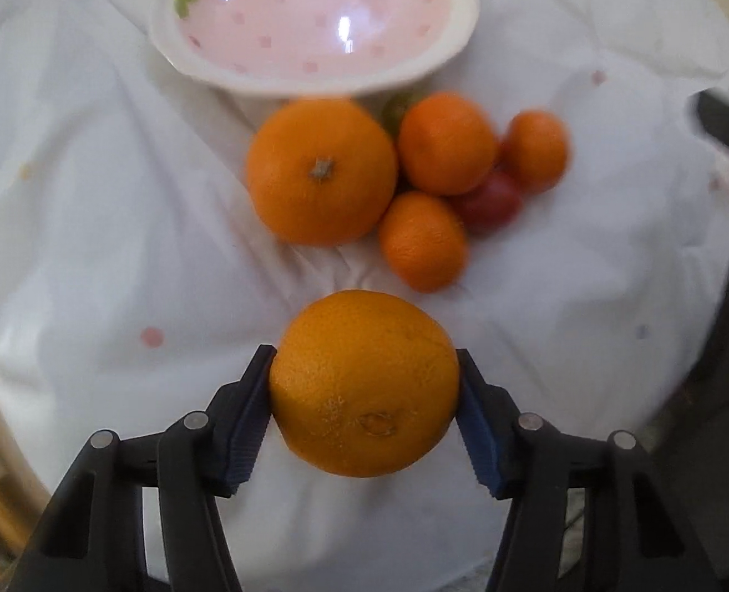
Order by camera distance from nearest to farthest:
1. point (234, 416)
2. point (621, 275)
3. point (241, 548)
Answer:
point (234, 416), point (241, 548), point (621, 275)

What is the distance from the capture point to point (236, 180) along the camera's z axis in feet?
0.50

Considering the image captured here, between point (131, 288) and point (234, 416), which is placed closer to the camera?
point (234, 416)

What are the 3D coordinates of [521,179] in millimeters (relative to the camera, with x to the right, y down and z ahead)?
(77, -55, 147)

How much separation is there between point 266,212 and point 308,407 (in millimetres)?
74

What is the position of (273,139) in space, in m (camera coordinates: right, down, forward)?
(-0.034, -0.057, 0.114)

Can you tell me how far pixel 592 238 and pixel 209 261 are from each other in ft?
0.69

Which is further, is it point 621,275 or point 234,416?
point 621,275

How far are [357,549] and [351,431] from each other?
0.12 meters

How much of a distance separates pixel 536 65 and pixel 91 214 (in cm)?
28.6

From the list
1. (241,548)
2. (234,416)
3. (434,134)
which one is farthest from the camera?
(241,548)

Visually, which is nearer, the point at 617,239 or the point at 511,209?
the point at 511,209

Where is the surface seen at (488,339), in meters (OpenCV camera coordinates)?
(0.062, 0.022, 0.163)

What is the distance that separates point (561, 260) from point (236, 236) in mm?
172

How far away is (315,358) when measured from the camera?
90mm

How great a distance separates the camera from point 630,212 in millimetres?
169

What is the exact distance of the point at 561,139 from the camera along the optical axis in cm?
12.9

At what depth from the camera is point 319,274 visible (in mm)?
158

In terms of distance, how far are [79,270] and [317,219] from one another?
0.13m

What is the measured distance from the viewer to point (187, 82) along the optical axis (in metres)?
0.14

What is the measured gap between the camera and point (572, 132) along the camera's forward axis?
172mm

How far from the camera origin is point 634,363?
173 mm

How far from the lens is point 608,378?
0.17 meters
